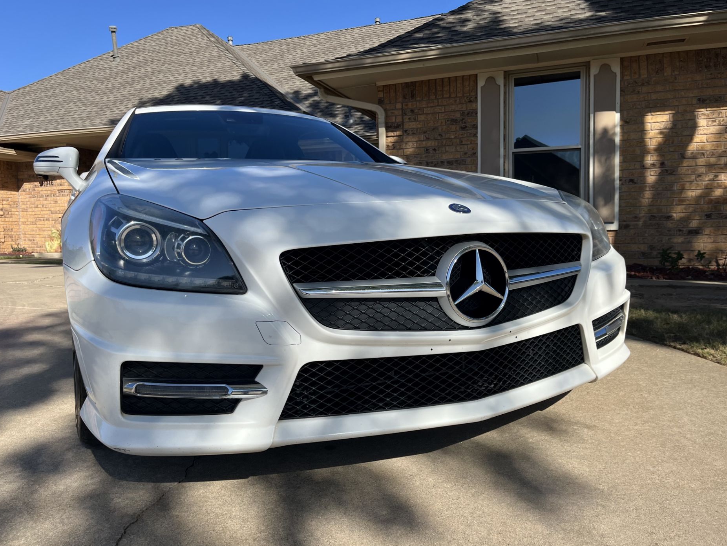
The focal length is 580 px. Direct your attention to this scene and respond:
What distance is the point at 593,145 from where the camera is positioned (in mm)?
7430

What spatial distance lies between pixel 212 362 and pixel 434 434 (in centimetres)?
109

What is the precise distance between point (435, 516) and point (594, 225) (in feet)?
4.89

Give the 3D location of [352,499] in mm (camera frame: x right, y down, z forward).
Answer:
(-35, 739, 1898)

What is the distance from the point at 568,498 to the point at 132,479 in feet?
4.89

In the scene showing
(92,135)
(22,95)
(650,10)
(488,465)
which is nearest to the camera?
(488,465)

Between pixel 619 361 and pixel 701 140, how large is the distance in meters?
5.89

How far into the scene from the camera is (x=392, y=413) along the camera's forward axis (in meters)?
1.87

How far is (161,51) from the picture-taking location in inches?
623

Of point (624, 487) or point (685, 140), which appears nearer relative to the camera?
point (624, 487)

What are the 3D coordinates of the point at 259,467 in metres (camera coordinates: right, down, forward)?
(-0.38, 0.71, 2.14)

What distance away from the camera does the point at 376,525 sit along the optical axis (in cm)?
175

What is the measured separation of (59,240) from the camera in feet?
46.5

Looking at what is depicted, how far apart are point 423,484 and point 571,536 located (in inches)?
20.0

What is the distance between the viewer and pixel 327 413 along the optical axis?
182 centimetres

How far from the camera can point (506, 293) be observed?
2.00m

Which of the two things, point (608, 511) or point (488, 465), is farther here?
point (488, 465)

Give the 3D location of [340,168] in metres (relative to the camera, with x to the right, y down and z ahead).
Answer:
(-0.10, -0.45, 2.50)

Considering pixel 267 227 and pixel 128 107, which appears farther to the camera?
pixel 128 107

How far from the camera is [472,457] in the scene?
7.18 feet

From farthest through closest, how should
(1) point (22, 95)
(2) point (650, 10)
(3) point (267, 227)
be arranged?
(1) point (22, 95) > (2) point (650, 10) > (3) point (267, 227)

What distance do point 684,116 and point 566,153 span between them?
142 centimetres

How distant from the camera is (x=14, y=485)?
2026mm
